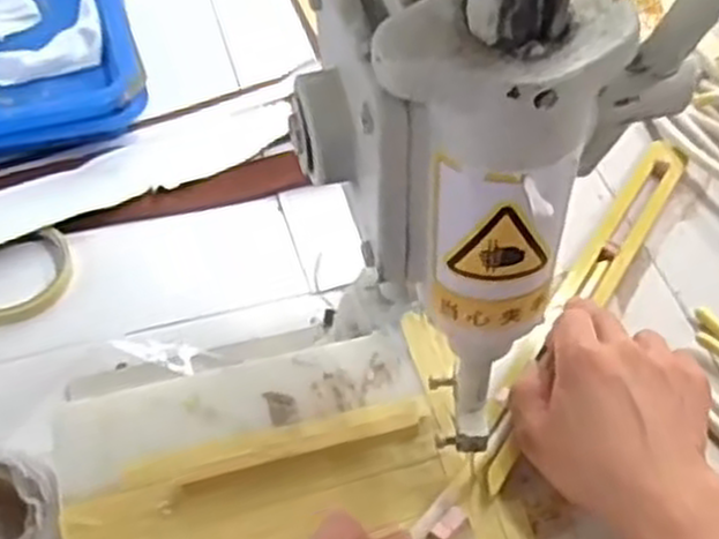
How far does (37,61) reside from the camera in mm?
751

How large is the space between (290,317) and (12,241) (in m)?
0.20

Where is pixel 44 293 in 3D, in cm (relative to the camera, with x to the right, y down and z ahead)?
(-21.0, 2.0, 64.6)

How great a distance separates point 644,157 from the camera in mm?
633

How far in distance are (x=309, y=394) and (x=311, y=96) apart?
224 mm

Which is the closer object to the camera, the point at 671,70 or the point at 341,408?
the point at 671,70

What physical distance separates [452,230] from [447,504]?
0.19m

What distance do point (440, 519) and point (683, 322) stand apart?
204 mm

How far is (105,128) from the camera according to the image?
734 millimetres

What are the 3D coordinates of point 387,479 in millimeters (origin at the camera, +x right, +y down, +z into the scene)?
(16, 115, 481)

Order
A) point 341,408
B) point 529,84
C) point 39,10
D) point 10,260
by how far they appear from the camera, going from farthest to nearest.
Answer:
point 39,10 → point 10,260 → point 341,408 → point 529,84

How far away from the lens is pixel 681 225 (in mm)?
594

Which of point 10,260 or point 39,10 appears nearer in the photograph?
point 10,260

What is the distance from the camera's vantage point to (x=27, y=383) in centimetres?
60.8

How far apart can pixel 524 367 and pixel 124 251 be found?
314 mm

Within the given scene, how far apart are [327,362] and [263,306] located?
4.73 inches

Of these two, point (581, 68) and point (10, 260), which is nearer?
point (581, 68)

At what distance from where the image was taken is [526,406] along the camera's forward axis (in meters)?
0.47

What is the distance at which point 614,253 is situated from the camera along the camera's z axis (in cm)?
57.1

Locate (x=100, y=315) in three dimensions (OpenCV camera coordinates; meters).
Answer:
(-0.171, 0.034, 0.637)

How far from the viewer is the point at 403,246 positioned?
35.0cm

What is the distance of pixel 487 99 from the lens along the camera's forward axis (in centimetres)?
28.2

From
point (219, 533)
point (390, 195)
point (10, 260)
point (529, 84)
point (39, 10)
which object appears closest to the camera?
point (529, 84)
